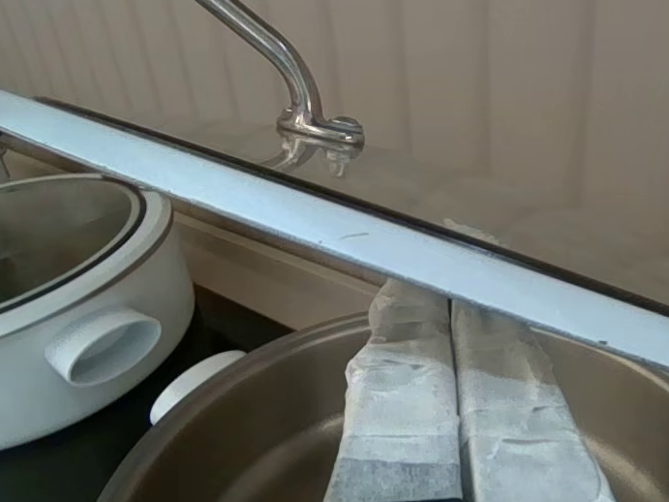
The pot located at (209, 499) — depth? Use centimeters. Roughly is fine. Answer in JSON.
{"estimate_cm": 38}
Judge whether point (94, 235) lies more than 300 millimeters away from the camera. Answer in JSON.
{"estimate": true}
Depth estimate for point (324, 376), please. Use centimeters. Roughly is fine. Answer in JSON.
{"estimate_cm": 42}
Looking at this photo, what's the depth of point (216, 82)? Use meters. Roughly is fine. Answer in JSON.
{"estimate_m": 0.65}
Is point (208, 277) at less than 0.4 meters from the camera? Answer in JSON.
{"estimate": false}
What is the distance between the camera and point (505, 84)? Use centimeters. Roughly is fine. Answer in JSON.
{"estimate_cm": 42}
